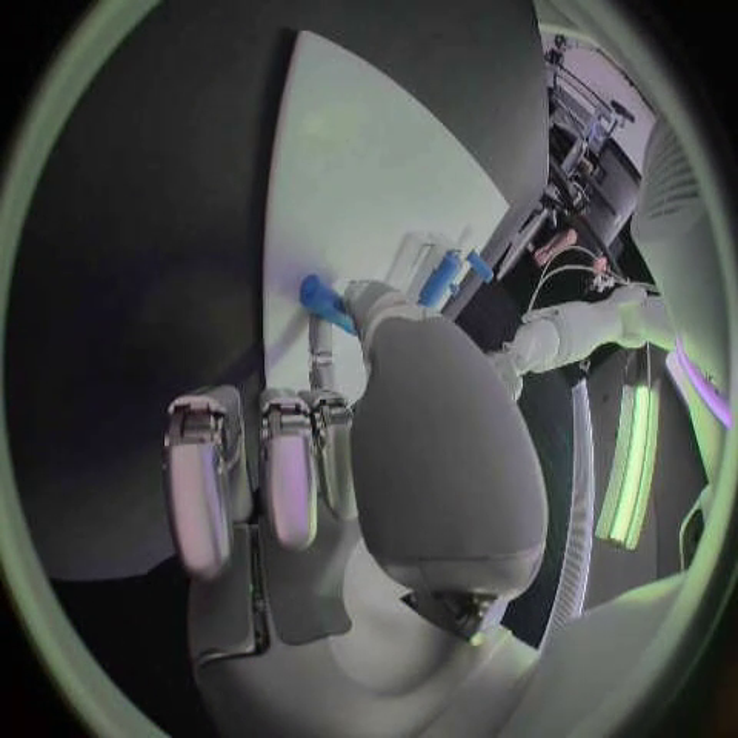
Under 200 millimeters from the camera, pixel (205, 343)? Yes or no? yes
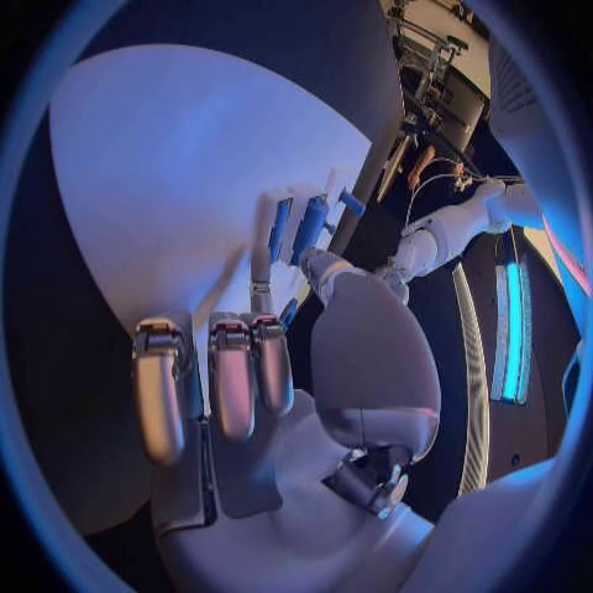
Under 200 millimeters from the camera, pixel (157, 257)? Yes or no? yes
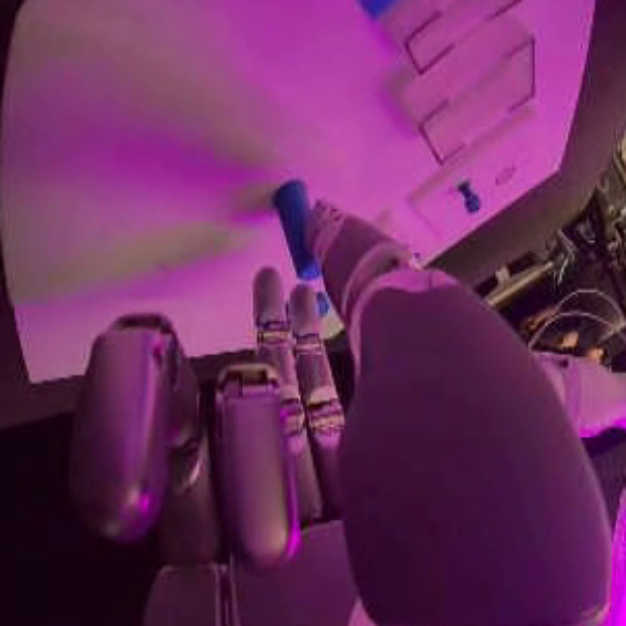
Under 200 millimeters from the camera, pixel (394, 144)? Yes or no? yes
